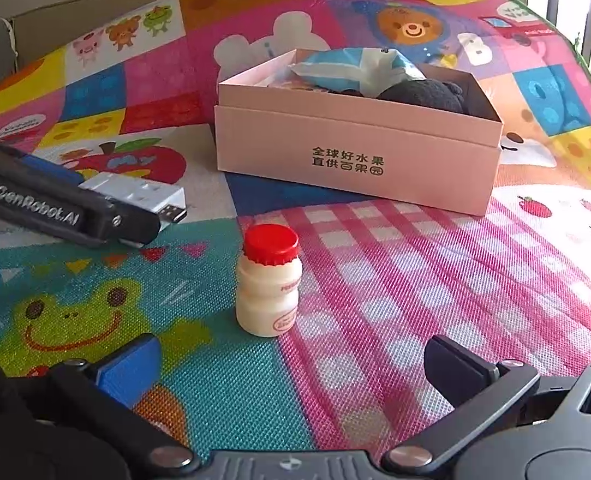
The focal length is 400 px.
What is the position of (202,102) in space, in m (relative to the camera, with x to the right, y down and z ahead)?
(-0.113, -0.167, 0.466)

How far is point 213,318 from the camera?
178 millimetres

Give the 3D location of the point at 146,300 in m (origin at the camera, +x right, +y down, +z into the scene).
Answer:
(-0.072, 0.029, 0.187)

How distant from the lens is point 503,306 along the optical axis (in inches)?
7.37

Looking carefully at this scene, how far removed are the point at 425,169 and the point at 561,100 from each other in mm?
351

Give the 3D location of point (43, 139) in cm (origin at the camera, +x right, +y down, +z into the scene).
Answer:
(-28.3, -11.3, 38.7)

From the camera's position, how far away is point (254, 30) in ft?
1.582

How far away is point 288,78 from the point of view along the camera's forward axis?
0.389 metres

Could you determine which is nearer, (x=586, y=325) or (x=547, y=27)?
(x=586, y=325)

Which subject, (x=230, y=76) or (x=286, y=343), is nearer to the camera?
(x=286, y=343)

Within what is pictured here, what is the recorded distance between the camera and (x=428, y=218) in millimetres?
258

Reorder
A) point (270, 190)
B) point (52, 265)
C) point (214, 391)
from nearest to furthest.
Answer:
1. point (214, 391)
2. point (52, 265)
3. point (270, 190)

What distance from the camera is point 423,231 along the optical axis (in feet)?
0.798

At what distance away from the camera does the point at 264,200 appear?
0.272m

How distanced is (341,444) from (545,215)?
0.808 feet

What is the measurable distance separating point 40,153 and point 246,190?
24.6cm

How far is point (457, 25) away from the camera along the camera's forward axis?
18.06 inches

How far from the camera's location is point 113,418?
66 millimetres

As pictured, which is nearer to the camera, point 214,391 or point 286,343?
point 214,391

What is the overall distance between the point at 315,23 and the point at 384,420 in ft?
1.582

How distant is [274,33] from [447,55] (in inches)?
8.72

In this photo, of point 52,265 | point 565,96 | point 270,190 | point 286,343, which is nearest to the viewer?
point 286,343

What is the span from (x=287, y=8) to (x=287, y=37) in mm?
55
